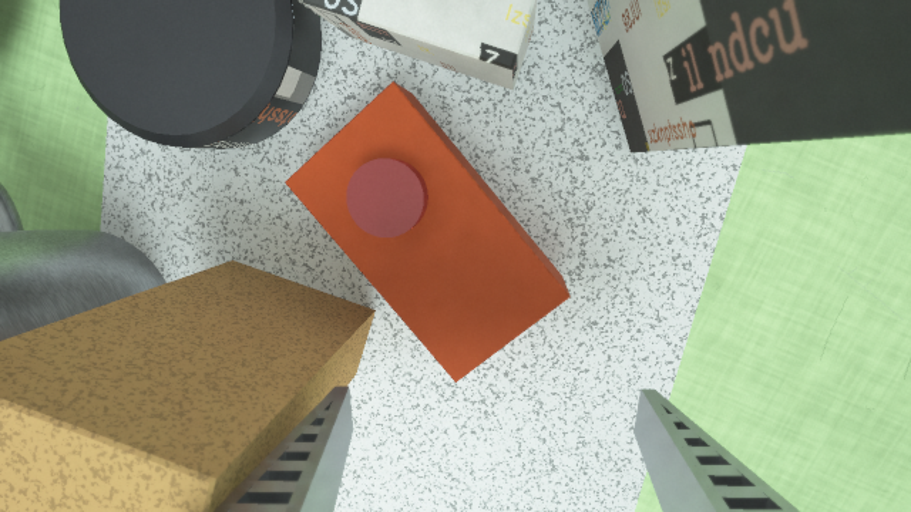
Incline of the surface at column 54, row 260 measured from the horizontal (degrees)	87°
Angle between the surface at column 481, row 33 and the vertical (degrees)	90°
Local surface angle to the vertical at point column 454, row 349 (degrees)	90°
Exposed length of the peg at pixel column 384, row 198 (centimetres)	1 cm
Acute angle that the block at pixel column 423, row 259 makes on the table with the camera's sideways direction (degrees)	50°
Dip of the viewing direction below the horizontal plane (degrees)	78°
